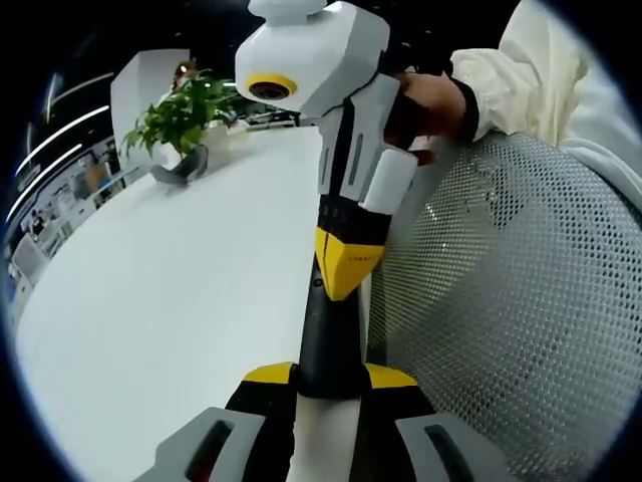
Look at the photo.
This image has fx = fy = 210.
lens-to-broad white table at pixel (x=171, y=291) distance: 0.176 m
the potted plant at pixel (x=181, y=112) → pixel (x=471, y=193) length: 0.656 m
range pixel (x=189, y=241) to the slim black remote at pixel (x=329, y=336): 0.237 m
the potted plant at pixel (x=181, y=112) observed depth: 0.364 m
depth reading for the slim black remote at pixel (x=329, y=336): 0.128 m
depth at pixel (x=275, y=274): 0.198 m
